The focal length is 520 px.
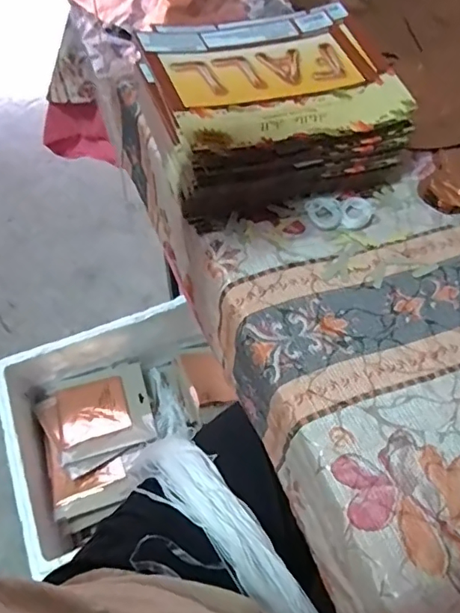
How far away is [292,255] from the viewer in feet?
1.423

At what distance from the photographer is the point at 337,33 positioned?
1.635 feet

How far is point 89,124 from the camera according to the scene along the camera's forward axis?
2.538ft

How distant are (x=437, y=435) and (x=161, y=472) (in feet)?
0.943

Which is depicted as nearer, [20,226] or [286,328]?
[286,328]

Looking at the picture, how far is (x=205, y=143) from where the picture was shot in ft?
1.320

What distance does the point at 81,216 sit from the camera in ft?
4.697

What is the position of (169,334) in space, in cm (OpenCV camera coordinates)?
(-11.7, 5.5, 100.1)

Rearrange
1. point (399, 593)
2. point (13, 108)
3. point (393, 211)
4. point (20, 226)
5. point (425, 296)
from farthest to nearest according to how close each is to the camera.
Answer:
point (13, 108)
point (20, 226)
point (393, 211)
point (425, 296)
point (399, 593)

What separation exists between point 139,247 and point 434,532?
1.177 metres

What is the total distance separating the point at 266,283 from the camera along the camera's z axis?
0.414 metres

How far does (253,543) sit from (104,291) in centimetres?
88.4

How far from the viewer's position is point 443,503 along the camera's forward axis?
0.329 metres

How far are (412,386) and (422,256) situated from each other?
128mm

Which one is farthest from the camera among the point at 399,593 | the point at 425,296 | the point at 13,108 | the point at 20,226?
the point at 13,108

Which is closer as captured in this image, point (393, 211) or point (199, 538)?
point (393, 211)

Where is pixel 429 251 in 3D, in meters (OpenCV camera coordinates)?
(0.173, -0.047, 0.448)

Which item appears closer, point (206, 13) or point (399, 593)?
point (399, 593)

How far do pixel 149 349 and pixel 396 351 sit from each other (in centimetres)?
69.2

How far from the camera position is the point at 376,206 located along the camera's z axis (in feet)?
1.541

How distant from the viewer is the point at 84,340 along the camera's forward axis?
91.5 centimetres

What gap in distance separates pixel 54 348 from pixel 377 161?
65.8cm

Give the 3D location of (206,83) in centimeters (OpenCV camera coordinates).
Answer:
(-1.9, -18.7, 44.5)
